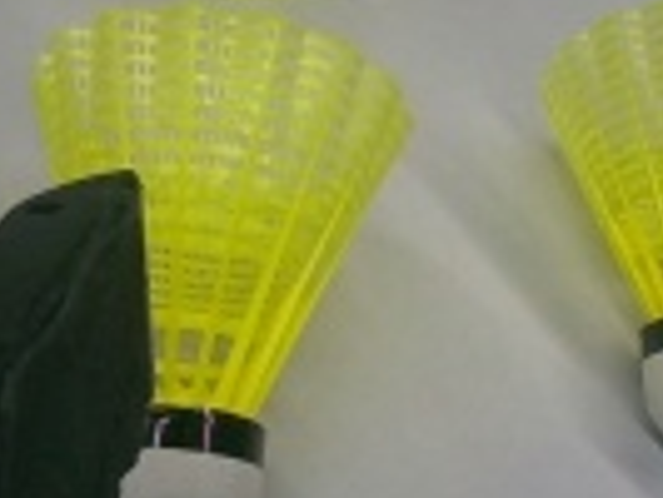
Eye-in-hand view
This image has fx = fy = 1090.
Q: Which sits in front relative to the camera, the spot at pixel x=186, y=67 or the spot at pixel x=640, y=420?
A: The spot at pixel x=186, y=67
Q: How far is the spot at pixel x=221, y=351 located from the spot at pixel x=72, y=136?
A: 41 millimetres
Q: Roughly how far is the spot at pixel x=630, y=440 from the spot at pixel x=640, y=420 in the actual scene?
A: 5 millimetres
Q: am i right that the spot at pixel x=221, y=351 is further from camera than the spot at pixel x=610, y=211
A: No
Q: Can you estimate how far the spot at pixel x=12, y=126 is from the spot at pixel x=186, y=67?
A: 66 millimetres
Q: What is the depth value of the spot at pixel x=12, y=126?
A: 215 millimetres
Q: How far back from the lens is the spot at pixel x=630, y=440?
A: 205 millimetres
